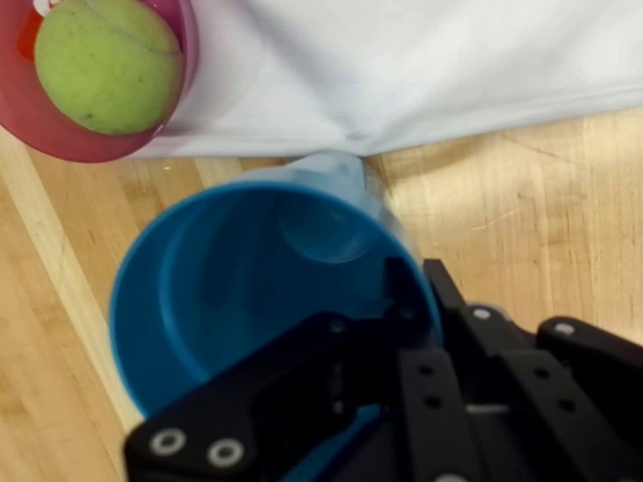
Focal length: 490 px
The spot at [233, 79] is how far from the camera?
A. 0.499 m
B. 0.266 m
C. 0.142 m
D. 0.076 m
B
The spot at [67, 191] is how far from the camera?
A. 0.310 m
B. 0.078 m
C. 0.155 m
A
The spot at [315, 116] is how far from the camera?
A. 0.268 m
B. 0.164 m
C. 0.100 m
A
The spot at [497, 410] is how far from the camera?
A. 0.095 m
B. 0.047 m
A
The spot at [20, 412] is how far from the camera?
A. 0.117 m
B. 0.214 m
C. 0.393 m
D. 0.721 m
C
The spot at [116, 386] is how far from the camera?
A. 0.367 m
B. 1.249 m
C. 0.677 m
A
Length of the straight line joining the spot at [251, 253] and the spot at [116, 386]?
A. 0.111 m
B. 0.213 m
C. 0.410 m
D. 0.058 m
B
